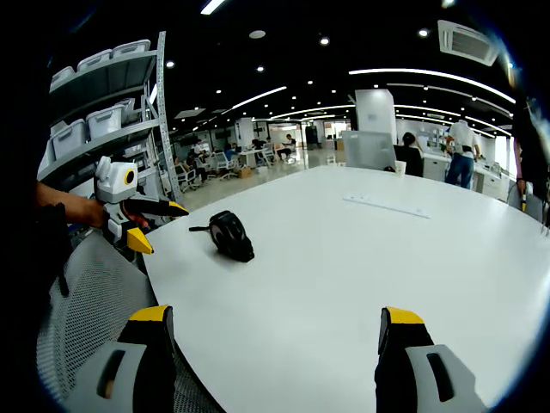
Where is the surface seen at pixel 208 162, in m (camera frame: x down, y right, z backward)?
(-1.679, -2.049, -4.922)

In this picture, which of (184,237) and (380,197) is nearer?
(184,237)

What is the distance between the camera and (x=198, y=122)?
4.848 meters

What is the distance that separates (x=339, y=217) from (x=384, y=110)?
191.15 inches

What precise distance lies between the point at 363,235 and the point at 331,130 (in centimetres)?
537.1

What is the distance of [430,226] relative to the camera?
33.3 centimetres

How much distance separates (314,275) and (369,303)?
10.0cm

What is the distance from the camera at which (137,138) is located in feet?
3.276

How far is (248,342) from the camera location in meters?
0.183

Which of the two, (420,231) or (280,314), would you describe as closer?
(280,314)

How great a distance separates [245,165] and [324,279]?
4948mm

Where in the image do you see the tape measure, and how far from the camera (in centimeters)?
[233, 235], 33.0 centimeters

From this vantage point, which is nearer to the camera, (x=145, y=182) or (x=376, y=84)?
(x=145, y=182)

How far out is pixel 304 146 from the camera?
15.788 feet

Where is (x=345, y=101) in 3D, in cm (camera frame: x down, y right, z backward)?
(-365.2, 209.9, -454.5)

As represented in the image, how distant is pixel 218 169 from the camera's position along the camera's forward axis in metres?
4.876

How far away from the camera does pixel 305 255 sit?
330 millimetres

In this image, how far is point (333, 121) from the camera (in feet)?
15.577
